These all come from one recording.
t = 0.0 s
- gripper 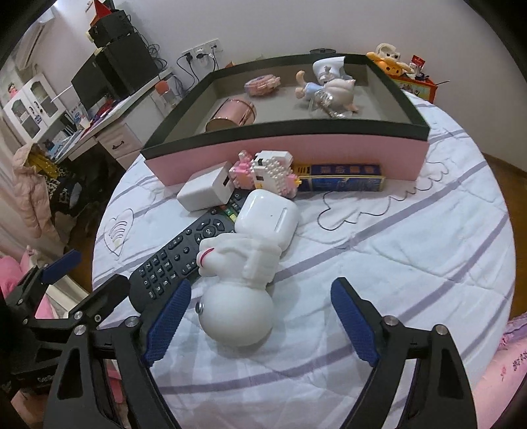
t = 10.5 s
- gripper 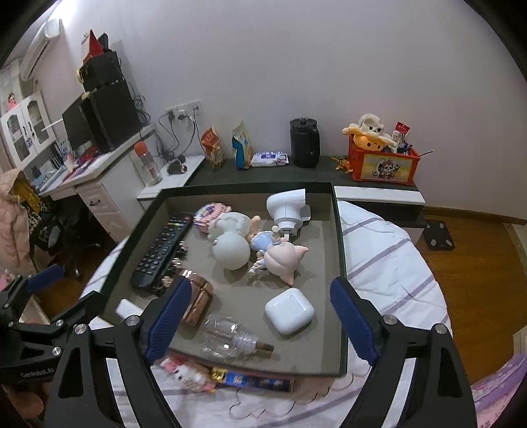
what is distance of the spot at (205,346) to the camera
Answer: ~17.8 centimetres
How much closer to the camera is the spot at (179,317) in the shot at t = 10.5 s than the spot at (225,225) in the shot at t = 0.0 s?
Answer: 7.6 centimetres
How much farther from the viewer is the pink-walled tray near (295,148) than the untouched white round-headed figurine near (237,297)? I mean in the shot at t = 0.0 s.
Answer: ~4.9 centimetres
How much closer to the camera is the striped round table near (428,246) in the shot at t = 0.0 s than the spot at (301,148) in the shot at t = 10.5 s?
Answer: 77.9 centimetres
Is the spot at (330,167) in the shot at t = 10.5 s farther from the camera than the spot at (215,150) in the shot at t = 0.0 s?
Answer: yes
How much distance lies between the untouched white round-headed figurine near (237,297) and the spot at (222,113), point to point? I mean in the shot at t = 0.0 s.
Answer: ~18.1 centimetres
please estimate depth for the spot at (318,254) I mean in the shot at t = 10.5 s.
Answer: ~25.0 centimetres
